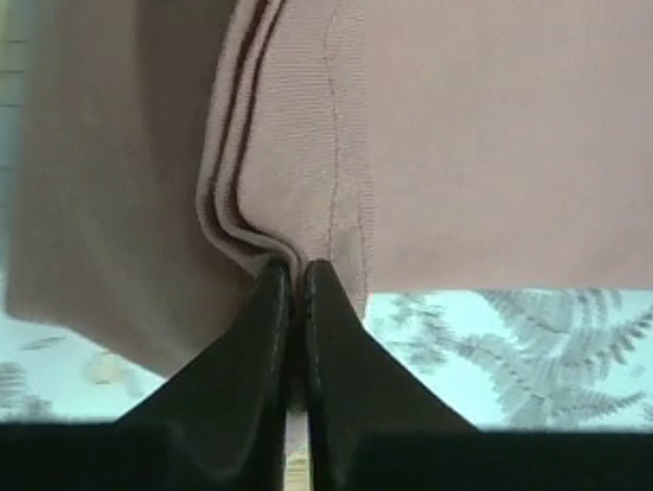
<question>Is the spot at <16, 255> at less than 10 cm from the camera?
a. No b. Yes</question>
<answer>a</answer>
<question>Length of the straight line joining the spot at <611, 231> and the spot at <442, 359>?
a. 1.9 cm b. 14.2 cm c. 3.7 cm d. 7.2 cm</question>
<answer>d</answer>
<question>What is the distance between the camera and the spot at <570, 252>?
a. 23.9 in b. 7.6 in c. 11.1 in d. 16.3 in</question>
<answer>c</answer>
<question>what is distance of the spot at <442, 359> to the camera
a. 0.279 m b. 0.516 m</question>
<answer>a</answer>
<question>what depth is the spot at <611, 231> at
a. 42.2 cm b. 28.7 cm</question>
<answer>b</answer>
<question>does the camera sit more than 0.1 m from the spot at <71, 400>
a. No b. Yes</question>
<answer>b</answer>
